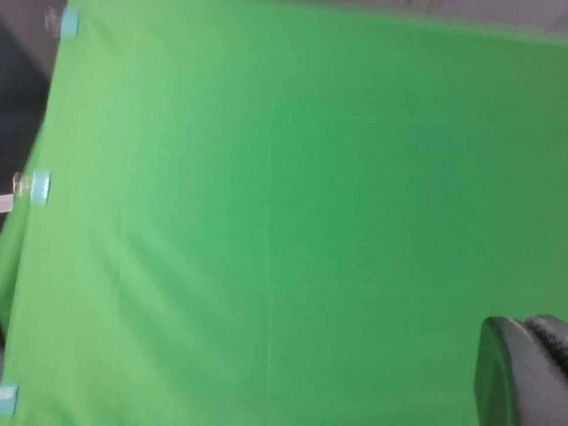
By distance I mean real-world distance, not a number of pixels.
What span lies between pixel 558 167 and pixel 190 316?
0.55 meters

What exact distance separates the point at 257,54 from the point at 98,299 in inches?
14.89

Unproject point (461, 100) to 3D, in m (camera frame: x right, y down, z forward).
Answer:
(0.256, -0.162, 0.760)

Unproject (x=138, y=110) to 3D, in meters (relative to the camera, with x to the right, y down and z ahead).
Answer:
(-0.183, -0.130, 0.694)

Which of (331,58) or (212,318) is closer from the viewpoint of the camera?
(212,318)

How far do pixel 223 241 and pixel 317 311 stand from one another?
14.2 cm

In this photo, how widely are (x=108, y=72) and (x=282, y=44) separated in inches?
9.19

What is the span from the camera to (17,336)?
24.22 inches

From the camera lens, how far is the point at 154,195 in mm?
661

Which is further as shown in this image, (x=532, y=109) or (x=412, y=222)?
(x=532, y=109)

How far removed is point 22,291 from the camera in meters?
0.63

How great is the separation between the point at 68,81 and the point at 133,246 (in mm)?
234

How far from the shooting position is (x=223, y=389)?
612 millimetres

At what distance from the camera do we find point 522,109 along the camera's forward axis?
77.1 cm

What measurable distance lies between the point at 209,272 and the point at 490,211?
38.3 centimetres

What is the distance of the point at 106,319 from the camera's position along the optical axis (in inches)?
24.34

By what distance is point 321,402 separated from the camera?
2.023 feet

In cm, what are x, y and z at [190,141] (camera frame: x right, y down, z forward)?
(-11.8, -9.1, 68.8)

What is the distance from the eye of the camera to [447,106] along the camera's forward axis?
75.4 cm

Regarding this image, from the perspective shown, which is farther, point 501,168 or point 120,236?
point 501,168

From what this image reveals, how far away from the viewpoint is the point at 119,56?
0.72 m

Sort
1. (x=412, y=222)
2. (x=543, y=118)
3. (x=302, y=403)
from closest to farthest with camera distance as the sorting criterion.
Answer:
1. (x=302, y=403)
2. (x=412, y=222)
3. (x=543, y=118)

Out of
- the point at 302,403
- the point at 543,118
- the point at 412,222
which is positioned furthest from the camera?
the point at 543,118
